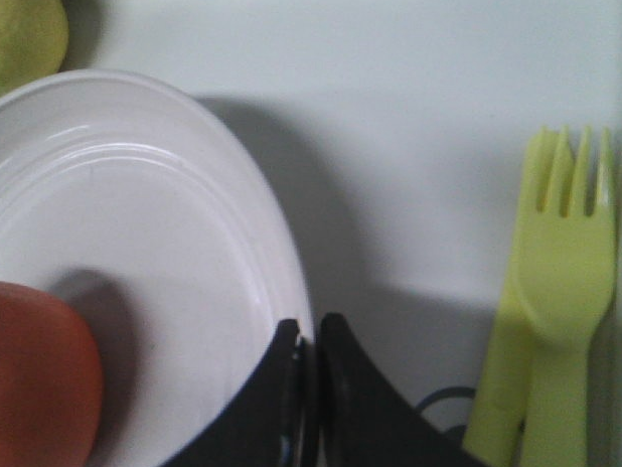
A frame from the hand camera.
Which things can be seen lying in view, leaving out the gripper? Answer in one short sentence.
There is a plate, a rounded orange-red object, a fork, another utensil beside the fork, and part of a rounded yellow object.

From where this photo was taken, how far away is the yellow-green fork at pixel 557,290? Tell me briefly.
Maybe 112 mm.

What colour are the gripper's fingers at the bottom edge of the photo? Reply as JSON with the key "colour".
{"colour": "black"}

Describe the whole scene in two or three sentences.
A white plate lies on a pale surface on the left, with a rounded orange-red object on it and part of a rounded yellow object in the top left corner. On the right, a yellow-green fork lies over another utensil of a similar colour. The gripper's dark fingers reach in from the bottom edge.

